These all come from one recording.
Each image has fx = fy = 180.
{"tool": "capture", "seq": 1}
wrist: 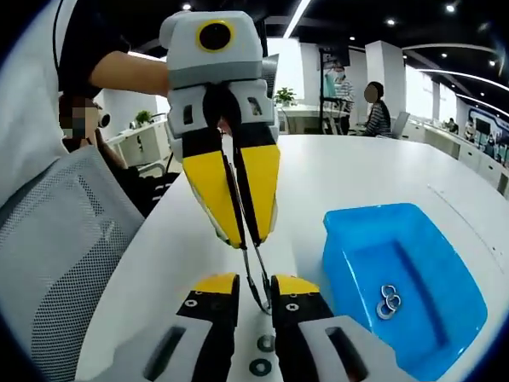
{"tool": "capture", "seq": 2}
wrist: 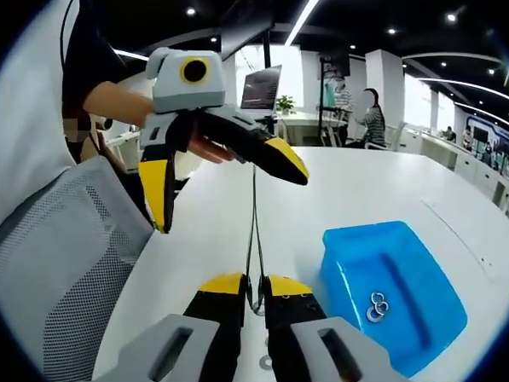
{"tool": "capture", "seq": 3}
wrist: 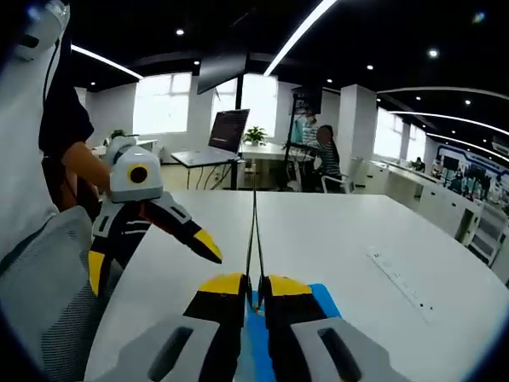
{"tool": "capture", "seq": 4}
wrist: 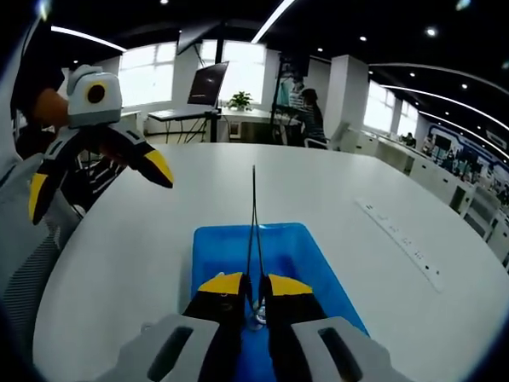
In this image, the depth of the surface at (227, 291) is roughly 8 centimeters.
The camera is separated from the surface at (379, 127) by 425 centimeters.
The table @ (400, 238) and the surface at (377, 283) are 15 centimeters apart.
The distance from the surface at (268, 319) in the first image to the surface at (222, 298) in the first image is 7 centimeters.
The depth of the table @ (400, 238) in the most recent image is 26 centimeters.
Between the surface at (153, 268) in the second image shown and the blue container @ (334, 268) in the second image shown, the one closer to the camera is the blue container @ (334, 268) in the second image shown.
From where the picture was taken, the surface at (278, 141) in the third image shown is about 443 centimeters away.
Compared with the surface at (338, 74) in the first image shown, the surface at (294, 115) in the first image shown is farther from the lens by 52 centimeters.
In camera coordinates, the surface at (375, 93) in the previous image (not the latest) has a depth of 322 centimeters.
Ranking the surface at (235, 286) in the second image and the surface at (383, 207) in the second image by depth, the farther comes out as the surface at (383, 207) in the second image.
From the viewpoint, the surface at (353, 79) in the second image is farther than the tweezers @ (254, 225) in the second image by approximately 314 centimeters.
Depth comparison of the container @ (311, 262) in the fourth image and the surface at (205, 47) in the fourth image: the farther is the surface at (205, 47) in the fourth image.
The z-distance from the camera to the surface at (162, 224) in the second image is 9 centimeters.
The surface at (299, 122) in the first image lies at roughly 281 centimeters from the camera.
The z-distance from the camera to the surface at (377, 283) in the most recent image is 18 centimeters.
